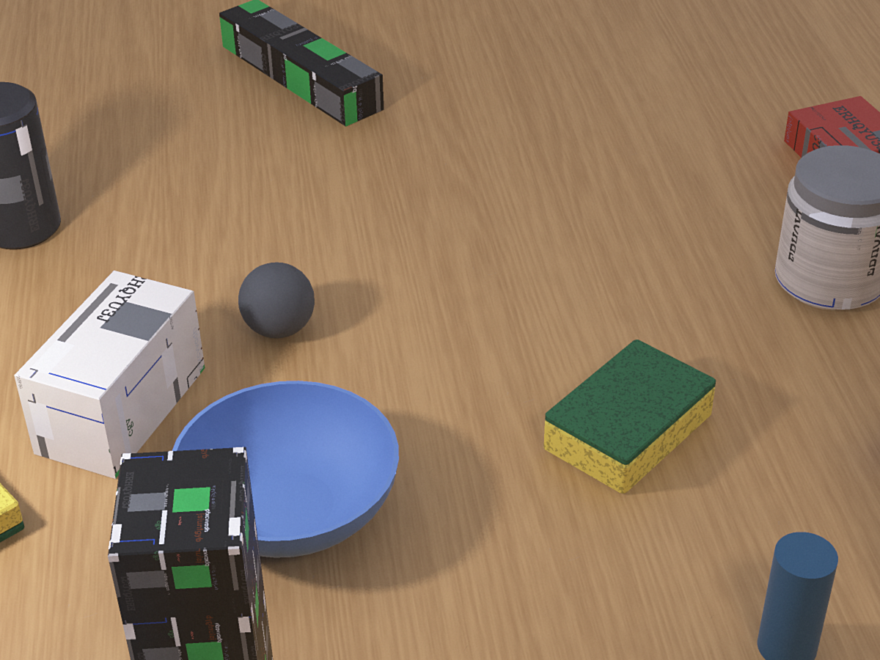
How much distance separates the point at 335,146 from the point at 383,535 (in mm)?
473

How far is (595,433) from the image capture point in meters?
1.001

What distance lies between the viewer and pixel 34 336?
1.140m

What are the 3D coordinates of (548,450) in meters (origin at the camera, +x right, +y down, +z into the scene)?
(0.075, 0.083, 1.033)

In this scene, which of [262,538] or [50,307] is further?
[50,307]

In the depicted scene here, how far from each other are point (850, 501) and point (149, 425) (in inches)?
18.82

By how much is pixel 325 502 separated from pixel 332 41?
636 mm

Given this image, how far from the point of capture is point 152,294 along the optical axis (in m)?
1.058

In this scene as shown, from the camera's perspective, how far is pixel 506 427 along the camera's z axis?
3.464 ft

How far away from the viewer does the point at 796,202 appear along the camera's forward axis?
112.0cm

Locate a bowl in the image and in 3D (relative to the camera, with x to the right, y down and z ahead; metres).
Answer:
(303, 460), at (-0.092, 0.088, 1.026)

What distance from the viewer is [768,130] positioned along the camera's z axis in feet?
4.444

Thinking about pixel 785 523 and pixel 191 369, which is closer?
pixel 785 523

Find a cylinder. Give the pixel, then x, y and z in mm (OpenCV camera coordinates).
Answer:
[797, 597], at (202, 151, 852)

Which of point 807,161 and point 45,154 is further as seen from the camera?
point 45,154

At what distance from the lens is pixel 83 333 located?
102.6cm

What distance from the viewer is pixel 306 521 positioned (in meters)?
0.983

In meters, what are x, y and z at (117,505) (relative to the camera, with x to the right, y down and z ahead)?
(-0.157, 0.086, 0.736)

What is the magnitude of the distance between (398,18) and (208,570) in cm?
91.3
